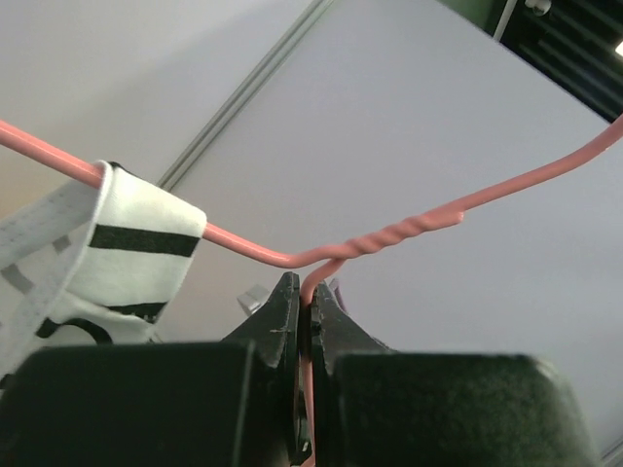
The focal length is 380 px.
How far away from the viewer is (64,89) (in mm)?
588

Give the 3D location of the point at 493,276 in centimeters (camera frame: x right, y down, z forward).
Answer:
(36.7, 8.1, 76.9)

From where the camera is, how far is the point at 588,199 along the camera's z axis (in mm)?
741

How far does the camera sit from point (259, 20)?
78.9 cm

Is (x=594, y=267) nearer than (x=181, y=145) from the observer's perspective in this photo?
Yes

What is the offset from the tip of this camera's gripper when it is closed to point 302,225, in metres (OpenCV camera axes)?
(-0.022, -0.046, 0.711)

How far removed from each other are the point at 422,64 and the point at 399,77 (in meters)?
0.056

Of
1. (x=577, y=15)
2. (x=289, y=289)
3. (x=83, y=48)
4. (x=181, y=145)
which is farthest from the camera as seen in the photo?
(x=577, y=15)

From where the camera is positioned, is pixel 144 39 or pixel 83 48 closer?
pixel 83 48

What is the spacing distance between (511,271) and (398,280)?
0.739 feet

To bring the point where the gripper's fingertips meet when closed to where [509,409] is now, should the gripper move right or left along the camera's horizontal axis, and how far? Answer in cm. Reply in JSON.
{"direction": "right", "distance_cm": 1.8}

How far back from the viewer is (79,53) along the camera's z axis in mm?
564

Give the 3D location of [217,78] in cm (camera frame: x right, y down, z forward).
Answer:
(-20.7, -34.5, 82.0)

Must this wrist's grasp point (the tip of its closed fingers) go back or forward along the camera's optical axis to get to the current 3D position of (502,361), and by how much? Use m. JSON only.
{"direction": "back", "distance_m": 0.115}

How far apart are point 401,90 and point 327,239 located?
36.6cm

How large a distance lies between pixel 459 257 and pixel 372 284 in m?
0.190

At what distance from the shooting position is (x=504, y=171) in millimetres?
777

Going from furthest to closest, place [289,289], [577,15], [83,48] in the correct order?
[577,15] > [83,48] > [289,289]

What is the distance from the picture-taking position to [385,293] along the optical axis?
813mm

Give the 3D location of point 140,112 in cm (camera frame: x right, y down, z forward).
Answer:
(-33.4, -24.2, 73.0)

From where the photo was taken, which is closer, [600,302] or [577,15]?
[600,302]

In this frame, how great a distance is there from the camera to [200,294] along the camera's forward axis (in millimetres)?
907

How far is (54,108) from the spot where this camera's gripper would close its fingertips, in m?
0.646

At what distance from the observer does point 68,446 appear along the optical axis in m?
0.029

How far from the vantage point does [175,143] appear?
0.871 meters

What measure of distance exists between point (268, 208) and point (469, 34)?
58.0cm

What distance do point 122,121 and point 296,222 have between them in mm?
403
